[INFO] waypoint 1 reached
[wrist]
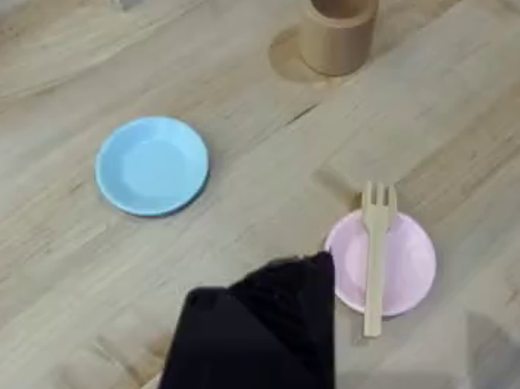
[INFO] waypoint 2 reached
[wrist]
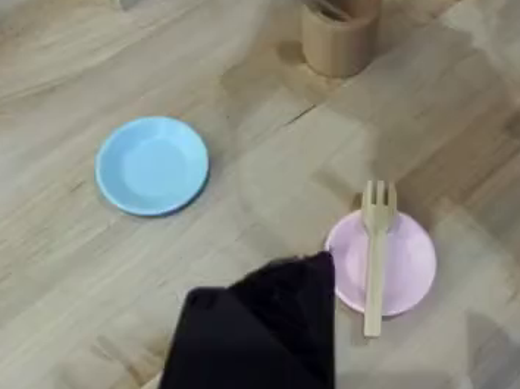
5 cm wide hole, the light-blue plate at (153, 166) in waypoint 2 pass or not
no
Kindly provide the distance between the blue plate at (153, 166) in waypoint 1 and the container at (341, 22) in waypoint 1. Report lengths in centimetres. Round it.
17 cm
